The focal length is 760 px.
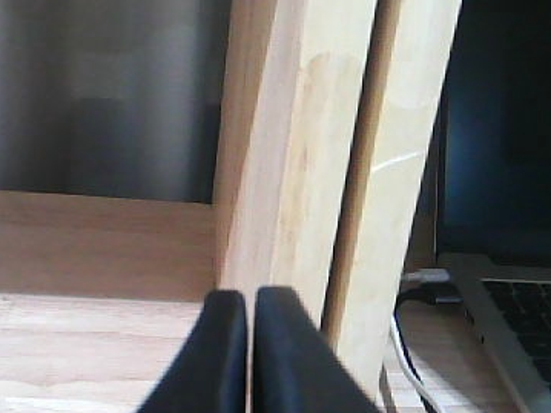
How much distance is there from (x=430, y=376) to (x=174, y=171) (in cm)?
27.8

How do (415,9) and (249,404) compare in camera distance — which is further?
(415,9)

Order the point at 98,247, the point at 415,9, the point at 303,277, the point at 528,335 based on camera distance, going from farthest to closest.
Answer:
1. the point at 98,247
2. the point at 528,335
3. the point at 303,277
4. the point at 415,9

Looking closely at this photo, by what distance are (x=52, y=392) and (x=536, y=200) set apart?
1.040 feet

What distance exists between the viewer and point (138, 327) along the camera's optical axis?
401 millimetres

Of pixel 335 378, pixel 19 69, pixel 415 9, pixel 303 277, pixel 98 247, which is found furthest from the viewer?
pixel 19 69

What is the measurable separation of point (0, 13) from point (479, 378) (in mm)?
389

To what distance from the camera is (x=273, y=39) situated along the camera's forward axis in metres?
0.244

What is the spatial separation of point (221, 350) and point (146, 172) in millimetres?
507

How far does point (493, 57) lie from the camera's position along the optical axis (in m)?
0.480

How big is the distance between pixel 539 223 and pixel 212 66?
25.2cm

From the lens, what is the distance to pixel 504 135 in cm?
48.9

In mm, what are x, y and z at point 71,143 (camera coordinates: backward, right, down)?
(-568, -155, -47)

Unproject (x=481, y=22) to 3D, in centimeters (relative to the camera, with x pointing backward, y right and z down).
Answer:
(-47.4, 12.8, -11.5)

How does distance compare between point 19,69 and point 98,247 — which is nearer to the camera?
point 98,247

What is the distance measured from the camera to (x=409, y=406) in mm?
368

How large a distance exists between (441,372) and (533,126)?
0.182 metres

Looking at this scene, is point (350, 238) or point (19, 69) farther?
point (19, 69)

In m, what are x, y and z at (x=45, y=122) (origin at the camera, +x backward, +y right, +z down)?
(-0.558, -0.172, -0.063)

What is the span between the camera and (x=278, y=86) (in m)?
0.226

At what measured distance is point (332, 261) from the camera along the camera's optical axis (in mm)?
236

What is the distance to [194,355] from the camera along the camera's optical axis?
9.3cm

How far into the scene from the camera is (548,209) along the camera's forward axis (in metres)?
0.498
